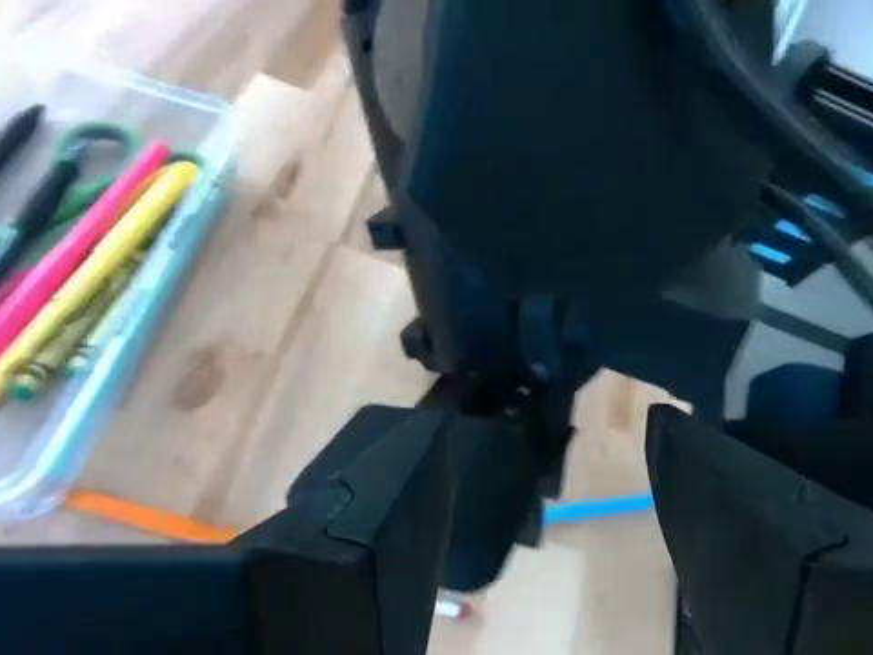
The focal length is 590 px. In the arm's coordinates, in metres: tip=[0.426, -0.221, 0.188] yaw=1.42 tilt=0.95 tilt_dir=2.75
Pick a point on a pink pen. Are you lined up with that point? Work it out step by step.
Pink pen: at (48, 275)
Where the gripper would land if it went straight down: (491, 501)
Gap right in the picture: about -0.168 m
Gap up in the picture: about 0.116 m
Picture right, in the arm's axes = (cos(yaw), sin(yaw)) = (cos(1.42), sin(1.42)) = (0.150, 0.989)
Picture up, in the arm's axes = (-sin(yaw), cos(yaw)) = (-0.989, 0.150)
Move = gap right * picture right + gap up * picture up = -0.168 * (0.150, 0.989) + 0.116 * (-0.989, 0.150) = (-0.140, -0.149) m
Target = tip + move = (0.426, -0.221) + (-0.140, -0.149) = (0.286, -0.370) m
Distance to move = sqrt((-0.140)^2 + (-0.149)^2) = 0.204 m
Lined up (within 0.02 m)? 0.204 >= 0.02, so no
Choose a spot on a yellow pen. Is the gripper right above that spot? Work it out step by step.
Yellow pen: at (144, 217)
Where the gripper would land if it went straight down: (491, 501)
Gap right in the picture: about -0.141 m
Gap up in the picture: about 0.155 m
Picture right, in the arm's axes = (cos(yaw), sin(yaw)) = (cos(1.42), sin(1.42)) = (0.150, 0.989)
Picture up, in the arm's axes = (-sin(yaw), cos(yaw)) = (-0.989, 0.150)
Move = gap right * picture right + gap up * picture up = -0.141 * (0.150, 0.989) + 0.155 * (-0.989, 0.150) = (-0.174, -0.116) m
Target = tip + move = (0.426, -0.221) + (-0.174, -0.116) = (0.252, -0.337) m
Distance to move = sqrt((-0.174)^2 + (-0.116)^2) = 0.209 m
Lined up (within 0.02 m)? 0.209 >= 0.02, so no
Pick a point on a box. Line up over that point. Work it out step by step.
Box: at (2, 455)
Where the gripper would land if it went straight down: (491, 501)
Gap right in the picture: about -0.164 m
Gap up in the picture: about 0.042 m
Picture right, in the arm's axes = (cos(yaw), sin(yaw)) = (cos(1.42), sin(1.42)) = (0.150, 0.989)
Picture up, in the arm's axes = (-sin(yaw), cos(yaw)) = (-0.989, 0.150)
Move = gap right * picture right + gap up * picture up = -0.164 * (0.150, 0.989) + 0.042 * (-0.989, 0.150) = (-0.066, -0.156) m
Target = tip + move = (0.426, -0.221) + (-0.066, -0.156) = (0.360, -0.377) m
Distance to move = sqrt((-0.066)^2 + (-0.156)^2) = 0.169 m
Lined up already (within 0.02 m)? 0.169 >= 0.02, so no
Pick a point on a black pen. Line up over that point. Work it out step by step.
Black pen: at (15, 135)
Where the gripper would land if it went straight down: (491, 501)
Gap right in the picture: about -0.215 m
Gap up in the picture: about 0.200 m
Picture right, in the arm's axes = (cos(yaw), sin(yaw)) = (cos(1.42), sin(1.42)) = (0.150, 0.989)
Picture up, in the arm's axes = (-sin(yaw), cos(yaw)) = (-0.989, 0.150)
Move = gap right * picture right + gap up * picture up = -0.215 * (0.150, 0.989) + 0.200 * (-0.989, 0.150) = (-0.230, -0.183) m
Target = tip + move = (0.426, -0.221) + (-0.230, -0.183) = (0.196, -0.404) m
Distance to move = sqrt((-0.230)^2 + (-0.183)^2) = 0.294 m
Lined up already (within 0.02 m)? 0.294 >= 0.02, so no
